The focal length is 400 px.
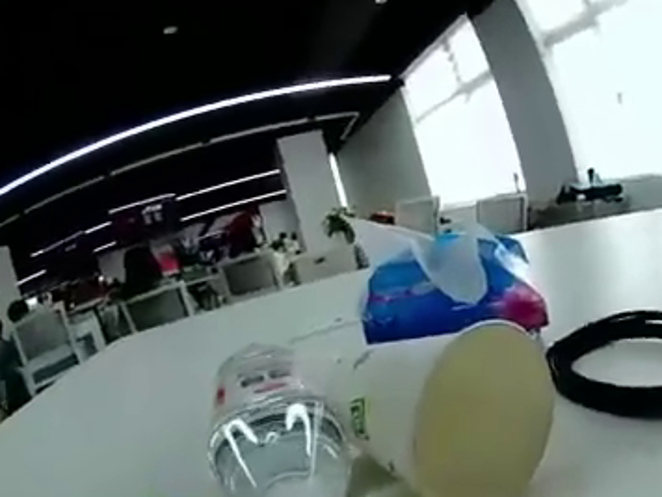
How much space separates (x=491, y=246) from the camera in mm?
273

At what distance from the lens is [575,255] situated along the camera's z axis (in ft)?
1.91

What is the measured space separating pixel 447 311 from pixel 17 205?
252.43 inches

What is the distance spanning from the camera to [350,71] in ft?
15.54

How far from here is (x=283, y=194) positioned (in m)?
6.11

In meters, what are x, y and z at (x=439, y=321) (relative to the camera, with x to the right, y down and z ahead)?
(0.075, 0.048, 0.261)

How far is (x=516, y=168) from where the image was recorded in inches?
133.75

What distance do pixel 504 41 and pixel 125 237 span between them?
3848mm

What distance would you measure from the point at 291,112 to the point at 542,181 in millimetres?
3827

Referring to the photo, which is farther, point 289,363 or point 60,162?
point 60,162

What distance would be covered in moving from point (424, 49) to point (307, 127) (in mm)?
2459

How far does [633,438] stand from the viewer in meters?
0.13

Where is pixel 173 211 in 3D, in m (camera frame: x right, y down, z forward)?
(-1.464, -0.399, 3.518)

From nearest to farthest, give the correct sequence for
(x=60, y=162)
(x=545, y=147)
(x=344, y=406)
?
(x=344, y=406), (x=545, y=147), (x=60, y=162)

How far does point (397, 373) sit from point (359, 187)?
6340 mm

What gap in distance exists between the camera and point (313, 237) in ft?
19.68

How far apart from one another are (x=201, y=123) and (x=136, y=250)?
324.1cm

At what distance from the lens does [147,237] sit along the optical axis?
3.38 metres

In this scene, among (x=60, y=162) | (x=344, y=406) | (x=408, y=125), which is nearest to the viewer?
(x=344, y=406)

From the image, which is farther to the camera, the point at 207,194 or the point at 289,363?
the point at 207,194

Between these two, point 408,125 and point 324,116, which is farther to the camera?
point 324,116

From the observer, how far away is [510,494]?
11.6 centimetres

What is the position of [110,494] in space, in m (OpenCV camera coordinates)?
(-0.140, 0.146, 0.182)
